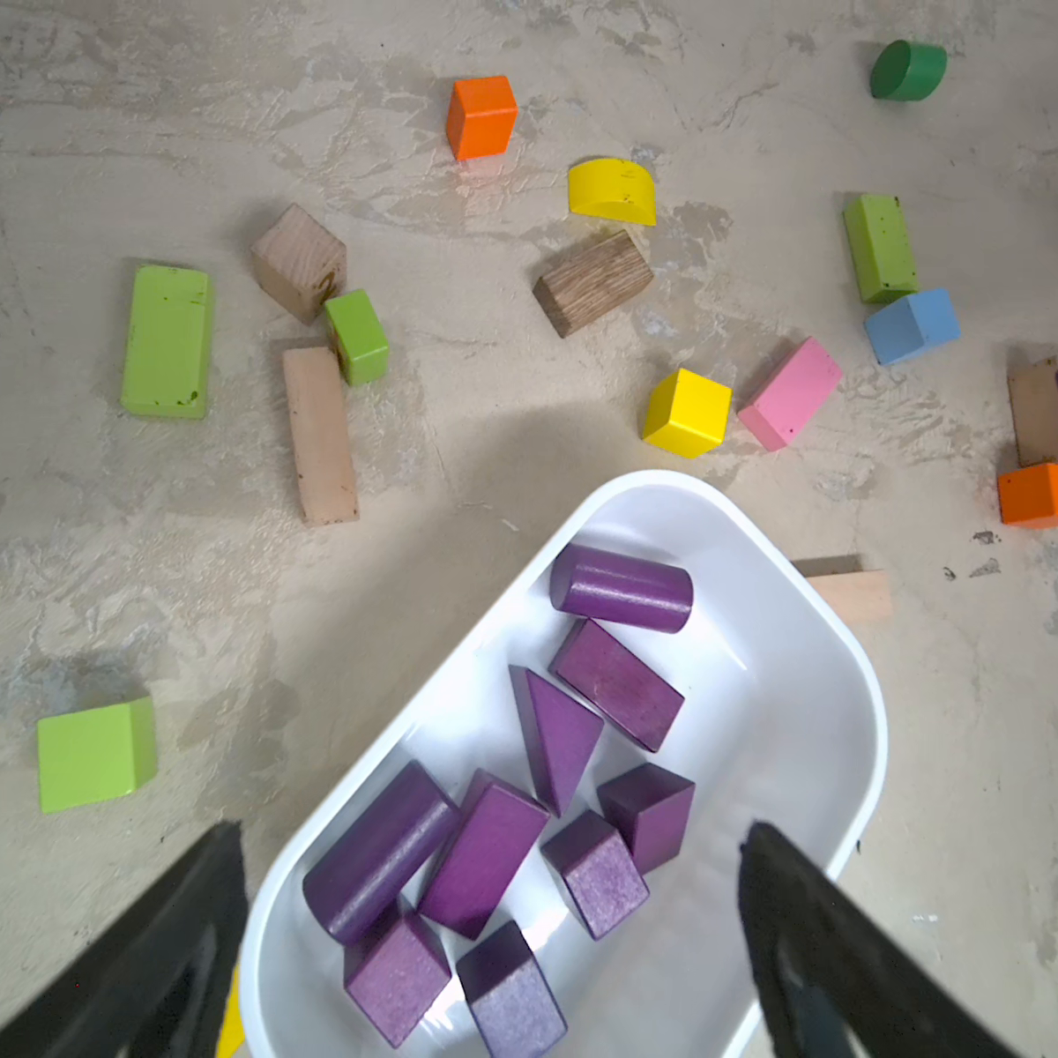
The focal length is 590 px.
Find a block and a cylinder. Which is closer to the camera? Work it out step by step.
Block: at (97, 755), depth ≈ 20.6 cm
Cylinder: at (603, 585), depth ≈ 25.8 cm
Compare the depths: 20.6 < 25.8
Answer: block
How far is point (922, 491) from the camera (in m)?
0.344
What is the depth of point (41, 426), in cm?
24.6
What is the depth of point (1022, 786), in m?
0.324
